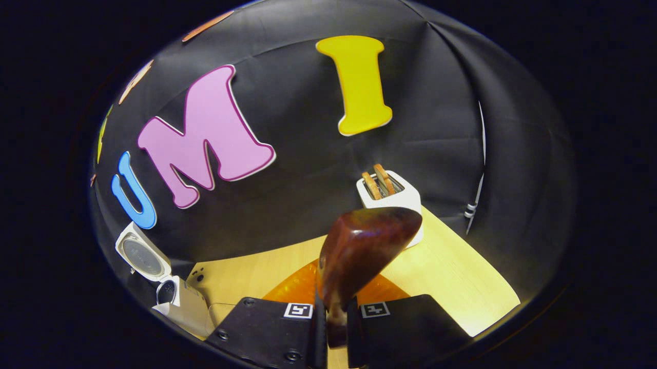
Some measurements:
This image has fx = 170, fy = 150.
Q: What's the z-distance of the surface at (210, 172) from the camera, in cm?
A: approx. 31.7 centimetres
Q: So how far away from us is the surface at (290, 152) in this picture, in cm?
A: approx. 36.4 centimetres
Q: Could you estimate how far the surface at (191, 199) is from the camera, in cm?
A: approx. 33.5 centimetres
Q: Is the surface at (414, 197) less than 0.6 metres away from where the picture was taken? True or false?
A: true
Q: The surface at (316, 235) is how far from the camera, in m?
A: approx. 0.540 metres
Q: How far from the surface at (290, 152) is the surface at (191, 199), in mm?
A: approx. 317 millimetres
